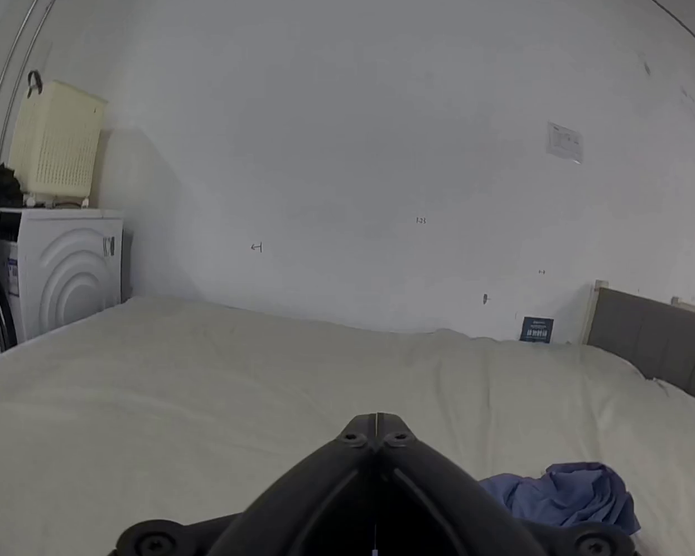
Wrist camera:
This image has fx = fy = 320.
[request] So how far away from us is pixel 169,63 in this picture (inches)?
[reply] ~45.2 in
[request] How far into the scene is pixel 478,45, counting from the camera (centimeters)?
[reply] ~113.0 cm
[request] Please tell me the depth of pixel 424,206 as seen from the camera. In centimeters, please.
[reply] ~123.4 cm
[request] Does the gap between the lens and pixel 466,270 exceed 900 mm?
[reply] yes
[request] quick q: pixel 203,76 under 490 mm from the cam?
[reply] no
